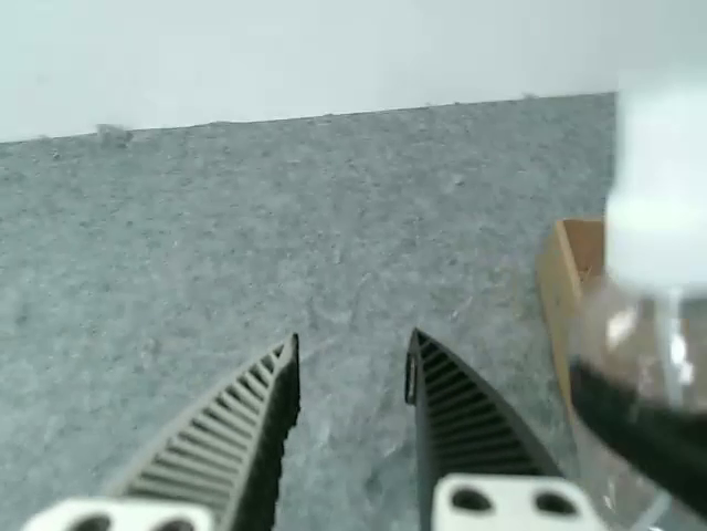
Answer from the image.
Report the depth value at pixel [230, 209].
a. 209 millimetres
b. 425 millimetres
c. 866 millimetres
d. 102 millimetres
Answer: b
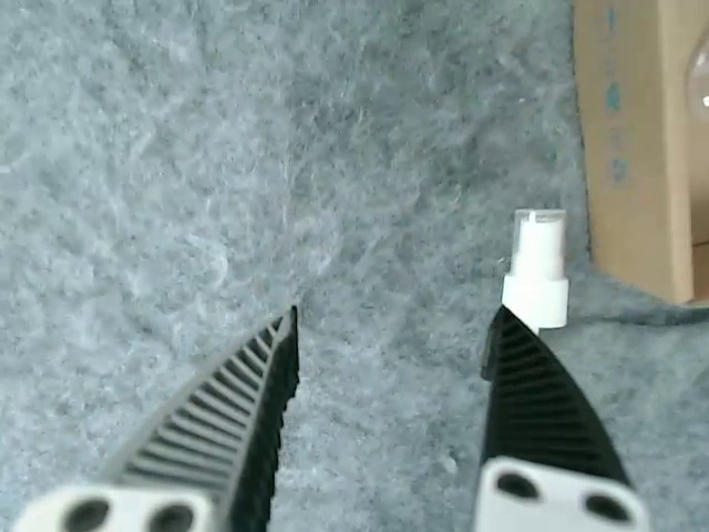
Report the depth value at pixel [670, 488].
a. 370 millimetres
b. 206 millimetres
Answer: b
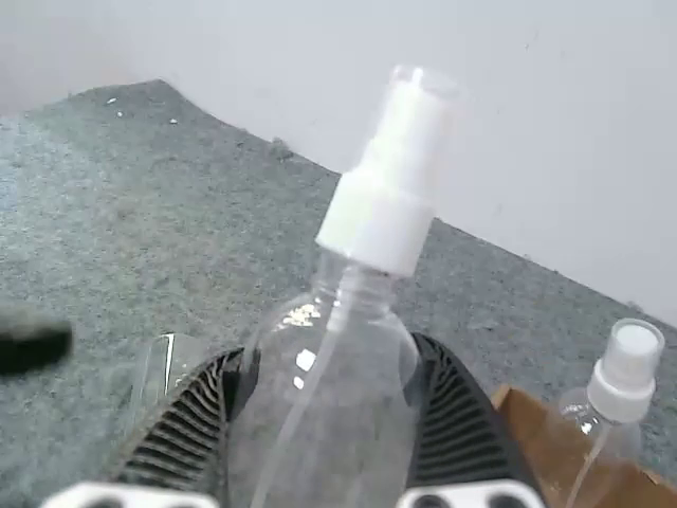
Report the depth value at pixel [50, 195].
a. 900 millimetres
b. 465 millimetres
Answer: b
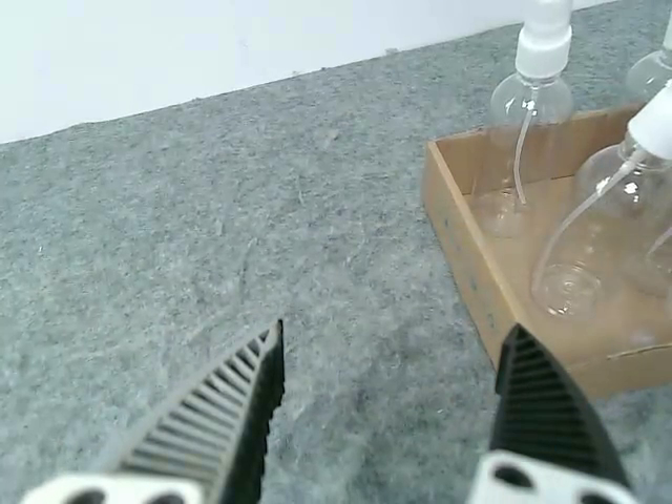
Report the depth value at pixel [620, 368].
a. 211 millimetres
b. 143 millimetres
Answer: a
